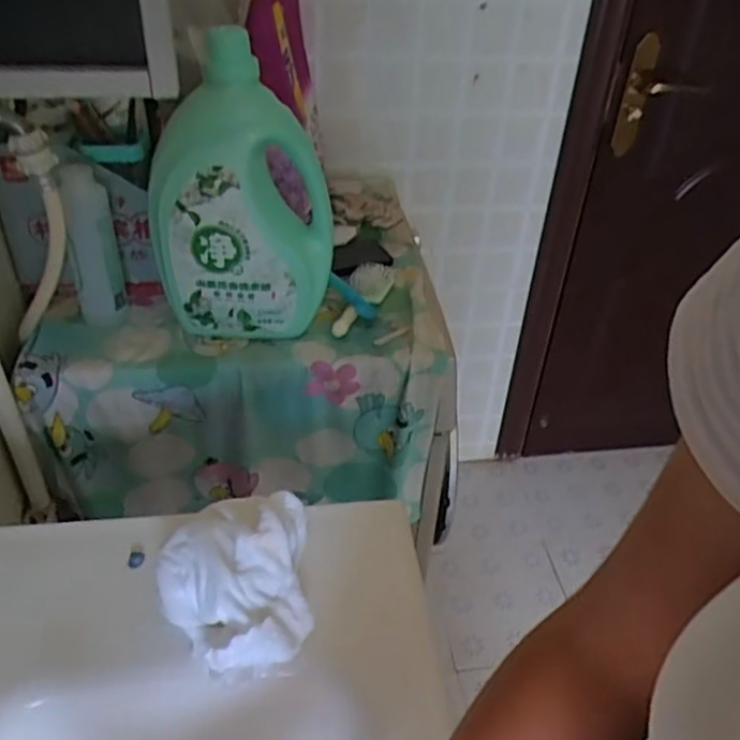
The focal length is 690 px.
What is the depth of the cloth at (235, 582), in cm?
55.3
